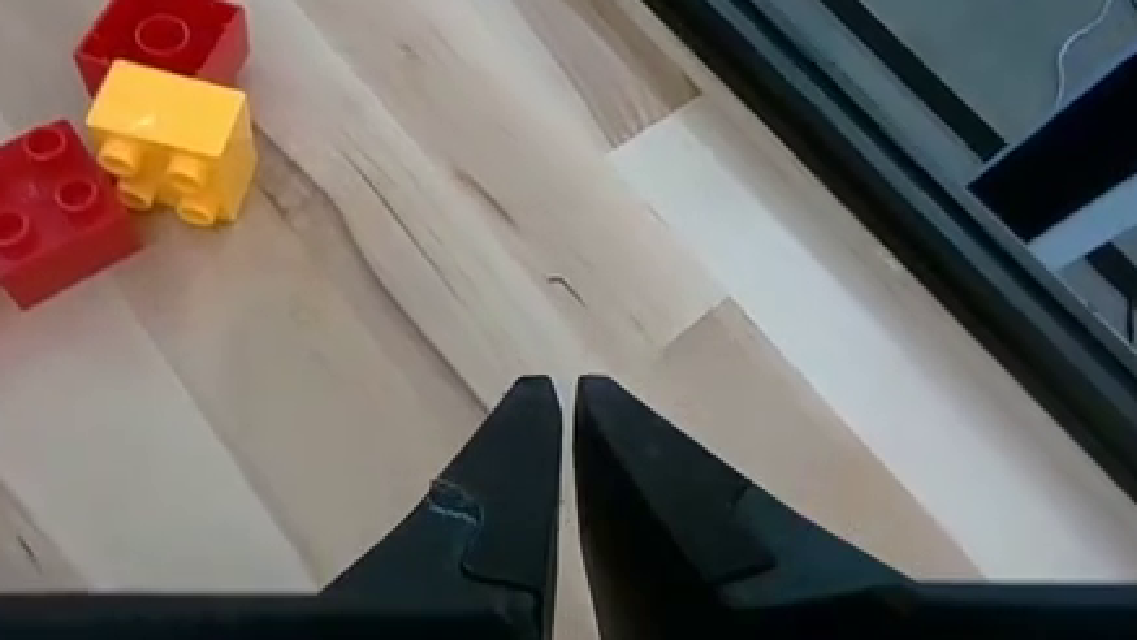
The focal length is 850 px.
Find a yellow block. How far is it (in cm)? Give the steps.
Pixel: (173, 136)
Endpoints: (88, 124), (254, 167)
Span in pixels = sqrt((254 - 88)^2 + (167 - 124)^2) = 171 px
True span ≈ 4.0 cm
Distance = focal length * true span / span in pixels = 850 * 4.0 / 171 = 19.9 cm
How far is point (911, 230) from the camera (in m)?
0.24
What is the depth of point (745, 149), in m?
0.26
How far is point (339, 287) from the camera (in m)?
0.22
